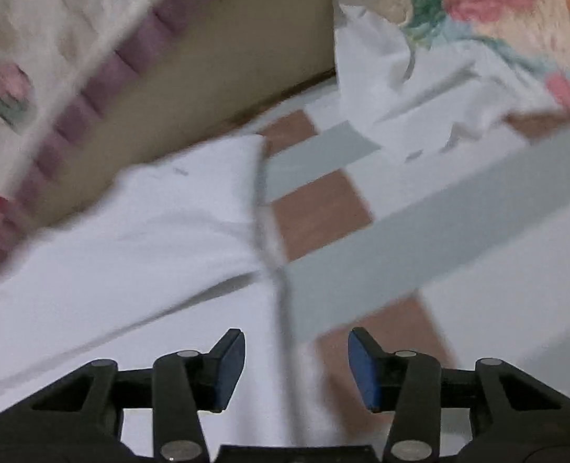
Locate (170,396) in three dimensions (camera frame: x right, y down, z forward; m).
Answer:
(-0.024, 0.034, 0.072)

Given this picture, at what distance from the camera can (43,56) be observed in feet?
1.121

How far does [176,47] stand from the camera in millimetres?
377

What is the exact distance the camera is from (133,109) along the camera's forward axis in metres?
0.414

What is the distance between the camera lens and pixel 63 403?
0.231 ft

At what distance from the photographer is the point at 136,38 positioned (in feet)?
1.150

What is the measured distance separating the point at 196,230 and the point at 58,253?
0.215 m

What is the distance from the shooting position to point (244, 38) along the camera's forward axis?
0.395 metres

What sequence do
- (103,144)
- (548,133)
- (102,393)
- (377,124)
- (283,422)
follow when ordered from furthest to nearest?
(103,144) > (377,124) > (548,133) > (283,422) > (102,393)

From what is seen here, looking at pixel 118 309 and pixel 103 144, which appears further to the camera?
pixel 103 144

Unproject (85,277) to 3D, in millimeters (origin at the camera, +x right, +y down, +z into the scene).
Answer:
(-195, 43, 340)

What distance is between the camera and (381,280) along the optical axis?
8.99 inches

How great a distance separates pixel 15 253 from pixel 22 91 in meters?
0.233

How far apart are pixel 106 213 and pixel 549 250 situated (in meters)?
0.426

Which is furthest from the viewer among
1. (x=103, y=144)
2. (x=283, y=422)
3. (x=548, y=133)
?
(x=103, y=144)

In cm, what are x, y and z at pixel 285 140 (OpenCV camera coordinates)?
(0.0, -9.0, 37.8)

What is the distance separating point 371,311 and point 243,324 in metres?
0.081

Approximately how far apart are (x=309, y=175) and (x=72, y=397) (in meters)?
0.274

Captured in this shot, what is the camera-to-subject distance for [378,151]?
12.20 inches

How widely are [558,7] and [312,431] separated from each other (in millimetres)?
454

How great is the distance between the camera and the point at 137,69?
376 millimetres

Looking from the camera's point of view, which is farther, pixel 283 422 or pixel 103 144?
pixel 103 144
